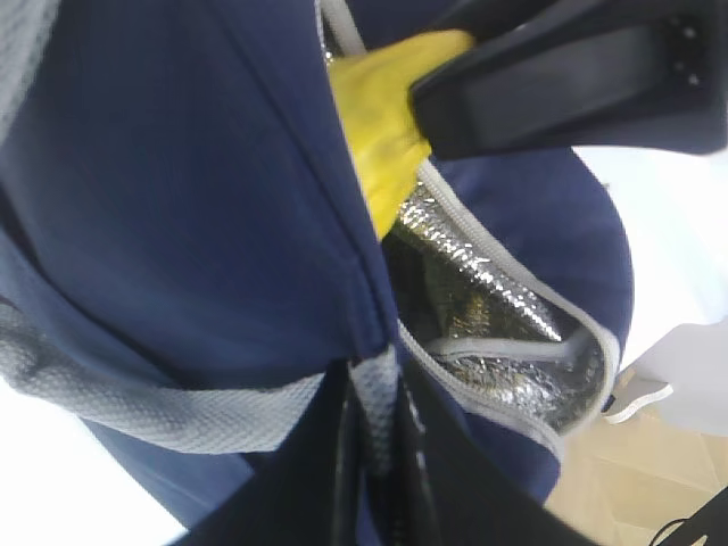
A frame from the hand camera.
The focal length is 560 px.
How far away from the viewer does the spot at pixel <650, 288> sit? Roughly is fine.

461mm

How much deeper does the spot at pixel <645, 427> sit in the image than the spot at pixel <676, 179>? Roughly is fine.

1055mm

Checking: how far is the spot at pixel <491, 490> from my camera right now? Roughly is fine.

72mm

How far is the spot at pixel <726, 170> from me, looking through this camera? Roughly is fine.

521mm

